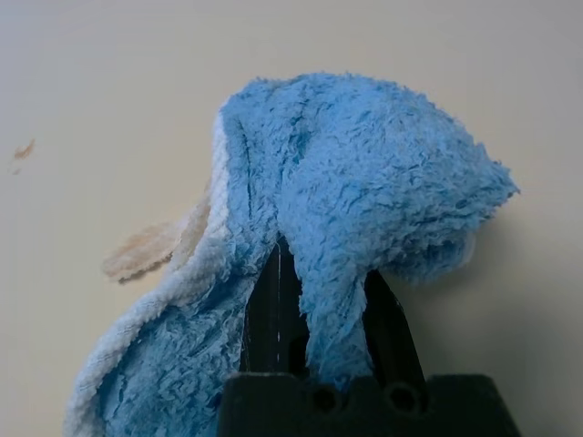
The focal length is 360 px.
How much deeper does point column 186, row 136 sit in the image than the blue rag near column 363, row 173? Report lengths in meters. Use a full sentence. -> Along the optical axis, point column 186, row 136 is offset behind the blue rag near column 363, row 173 by 0.095m.
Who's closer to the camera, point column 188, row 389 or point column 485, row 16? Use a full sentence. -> Checking point column 188, row 389 against point column 485, row 16, the one with less depth is point column 188, row 389.
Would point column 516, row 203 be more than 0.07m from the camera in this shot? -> Yes
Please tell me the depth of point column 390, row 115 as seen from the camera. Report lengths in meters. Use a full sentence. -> In this image, the depth of point column 390, row 115 is roughly 0.091m.
